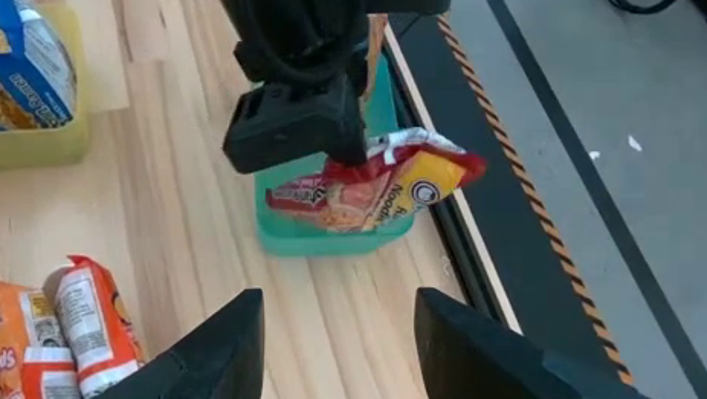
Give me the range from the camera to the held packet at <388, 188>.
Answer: 333 mm
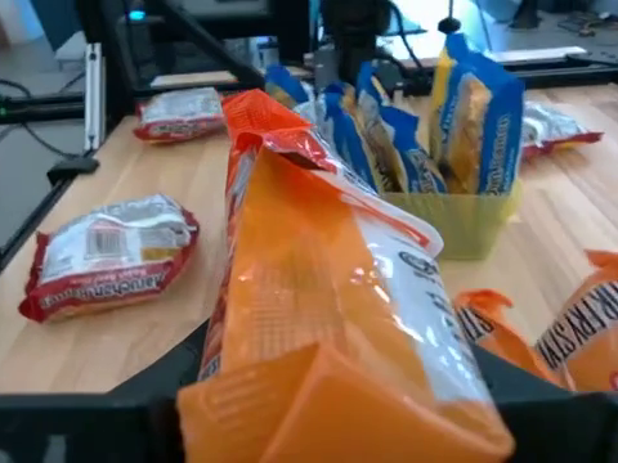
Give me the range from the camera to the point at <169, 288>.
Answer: 333 mm
